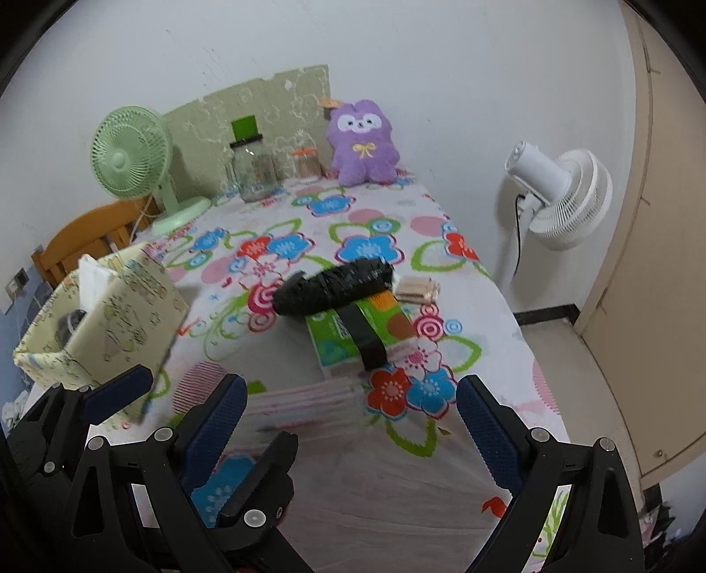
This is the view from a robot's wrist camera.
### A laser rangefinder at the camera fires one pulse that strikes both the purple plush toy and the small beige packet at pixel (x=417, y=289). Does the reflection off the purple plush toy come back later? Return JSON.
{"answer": "yes"}

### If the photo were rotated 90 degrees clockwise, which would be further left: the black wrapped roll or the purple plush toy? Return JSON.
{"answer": "the black wrapped roll"}

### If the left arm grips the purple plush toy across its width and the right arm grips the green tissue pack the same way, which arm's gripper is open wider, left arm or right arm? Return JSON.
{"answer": "left arm"}

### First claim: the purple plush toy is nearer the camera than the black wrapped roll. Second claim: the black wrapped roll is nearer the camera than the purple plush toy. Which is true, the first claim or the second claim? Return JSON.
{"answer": "the second claim"}

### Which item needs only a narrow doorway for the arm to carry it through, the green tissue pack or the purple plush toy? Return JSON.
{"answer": "the green tissue pack"}

